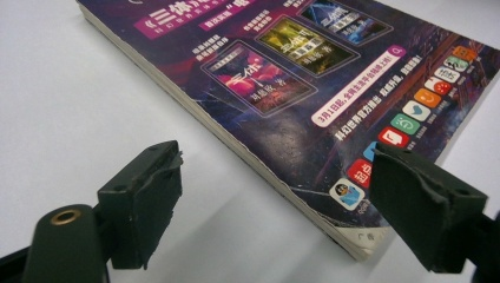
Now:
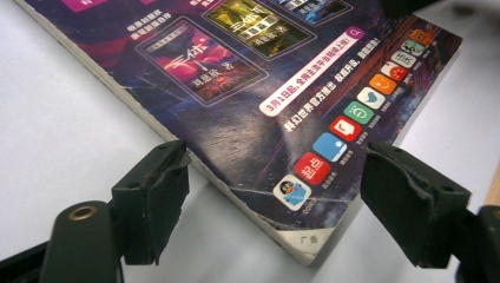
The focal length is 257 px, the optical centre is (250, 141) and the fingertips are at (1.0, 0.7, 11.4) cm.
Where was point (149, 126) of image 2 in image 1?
[213, 134]
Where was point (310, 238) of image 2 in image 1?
[367, 235]
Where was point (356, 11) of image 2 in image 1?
[397, 31]
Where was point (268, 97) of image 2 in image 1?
[318, 109]
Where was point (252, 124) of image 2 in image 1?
[306, 133]
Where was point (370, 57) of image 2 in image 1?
[413, 73]
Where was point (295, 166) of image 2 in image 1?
[347, 171]
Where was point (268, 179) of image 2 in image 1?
[324, 182]
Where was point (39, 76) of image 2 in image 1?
[121, 92]
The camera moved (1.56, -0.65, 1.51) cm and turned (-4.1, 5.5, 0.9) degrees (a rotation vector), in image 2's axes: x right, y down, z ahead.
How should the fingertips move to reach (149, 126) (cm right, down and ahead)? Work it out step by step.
Match in image 1: (213, 134)
Lens distortion: small
Without the rotation = (213, 134) rotated by (4.1, -5.5, -0.9) degrees = (187, 116)
Parallax in x = 187 - 149 = 38 px
Pixels from centre = 187 - 250 = -63 px
Depth = (focal length * move right - pixels from centre * move ahead) / parallax = (257 * 1.56 - (-63) * 1.51) / 38 = (400.92 - (-95.13)) / 38 = 496.05 / 38 = 13.1 cm
Right of the camera = (x - centre x) * depth / focal length = (149 - 250) * 13.1 / 257 = -5.1 cm
Down from the camera = (y - centre y) * depth / focal length = (126 - 141) * 13.1 / 257 = -0.8 cm
Offset = (right, down, depth) - fingertips = (-5.1, -0.8, 13.1) - (1.0, 0.7, 11.4) = (-6.1, -1.5, 1.7) cm
Is that point where the fingertips would close? no
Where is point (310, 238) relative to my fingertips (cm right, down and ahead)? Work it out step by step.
Match in image 1: (367, 235)
Lens distortion: small
Without the rotation = (367, 235) rotated by (4.1, -5.5, -0.9) degrees = (337, 210)
Parallax in y = 210 - 238 = -28 px
Pixels from centre = 210 - 141 = 69 px
Depth = (focal length * move down - pixels from centre * move ahead) / parallax = (257 * (-0.65) - 69 * 1.51) / (-28) = (-167.05 - 104.19) / (-28) = -271.24 / (-28) = 9.7 cm
Right of the camera = (x - centre x) * depth / focal length = (310 - 250) * 9.7 / 257 = 2.3 cm
Down from the camera = (y - centre y) * depth / focal length = (238 - 141) * 9.7 / 257 = 3.7 cm
Offset = (right, down, depth) - fingertips = (2.3, 3.7, 9.7) - (1.0, 0.7, 11.4) = (1.3, 3.0, -1.7) cm
Is that point where the fingertips would close? no
